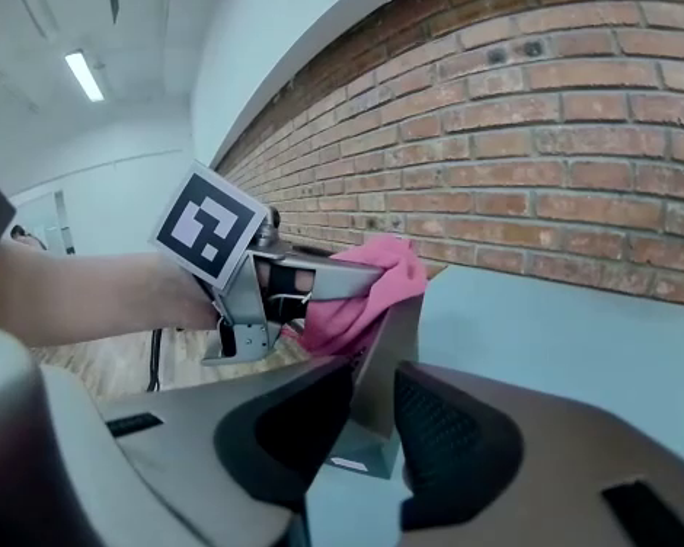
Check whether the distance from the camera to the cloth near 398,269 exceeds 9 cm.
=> yes
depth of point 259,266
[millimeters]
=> 153 mm
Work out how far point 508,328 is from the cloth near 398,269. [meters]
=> 0.226 m
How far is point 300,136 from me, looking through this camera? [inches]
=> 30.5 in
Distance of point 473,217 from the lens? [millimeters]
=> 393 mm
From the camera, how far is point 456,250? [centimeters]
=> 45.1 cm
